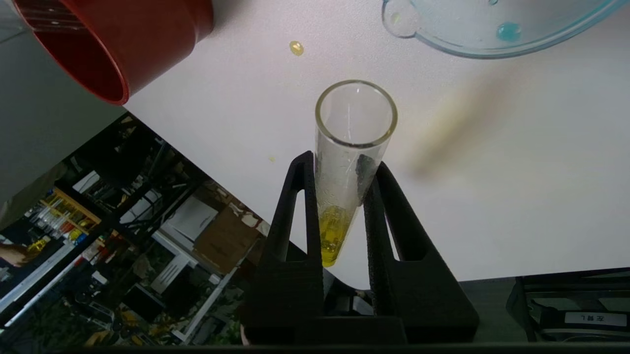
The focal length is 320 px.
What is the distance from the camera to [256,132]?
321 mm

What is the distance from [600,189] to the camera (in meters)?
0.18

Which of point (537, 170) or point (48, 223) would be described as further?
point (48, 223)

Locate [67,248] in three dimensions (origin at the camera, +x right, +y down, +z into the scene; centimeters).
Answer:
(-155.2, 47.0, 199.6)

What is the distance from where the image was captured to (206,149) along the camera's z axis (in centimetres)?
40.4

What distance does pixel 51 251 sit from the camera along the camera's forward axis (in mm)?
2047

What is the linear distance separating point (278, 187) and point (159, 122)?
19.3 cm

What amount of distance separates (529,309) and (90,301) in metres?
2.65

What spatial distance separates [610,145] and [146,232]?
2287 millimetres

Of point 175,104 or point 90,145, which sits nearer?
point 175,104

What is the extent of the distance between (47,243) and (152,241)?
73.0cm

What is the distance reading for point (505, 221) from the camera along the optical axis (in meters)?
0.23

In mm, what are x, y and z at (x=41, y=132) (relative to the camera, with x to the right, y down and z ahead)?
(-539, -85, 626)

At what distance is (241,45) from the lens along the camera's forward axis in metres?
0.25

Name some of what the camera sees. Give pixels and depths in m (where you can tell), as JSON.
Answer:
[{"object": "red cup", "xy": [113, 44], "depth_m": 0.173}, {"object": "yellow tube", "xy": [353, 147]}]

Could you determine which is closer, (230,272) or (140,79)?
(140,79)

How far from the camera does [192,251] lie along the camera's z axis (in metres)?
2.43

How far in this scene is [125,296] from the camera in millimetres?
2391
